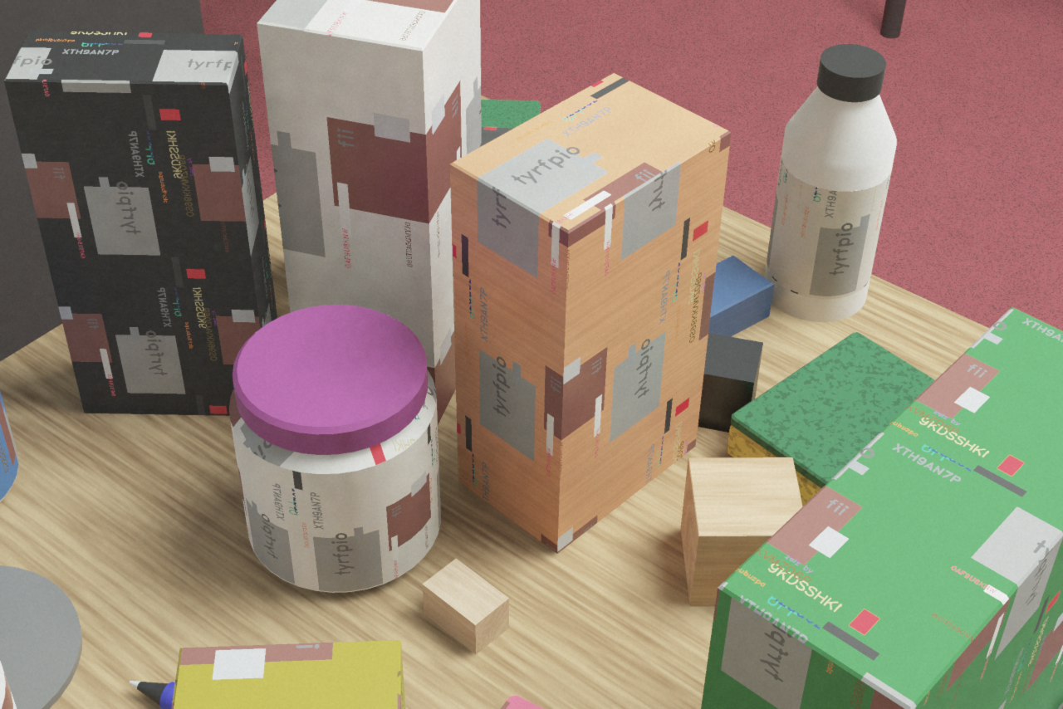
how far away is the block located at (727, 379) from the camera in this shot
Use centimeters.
71.3
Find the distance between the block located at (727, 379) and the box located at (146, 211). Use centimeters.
26.5
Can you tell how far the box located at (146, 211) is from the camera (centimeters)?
66.0
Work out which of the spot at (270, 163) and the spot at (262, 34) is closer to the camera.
spot at (262, 34)
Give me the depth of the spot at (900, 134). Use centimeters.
202.9
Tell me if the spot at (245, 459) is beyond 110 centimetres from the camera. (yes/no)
No
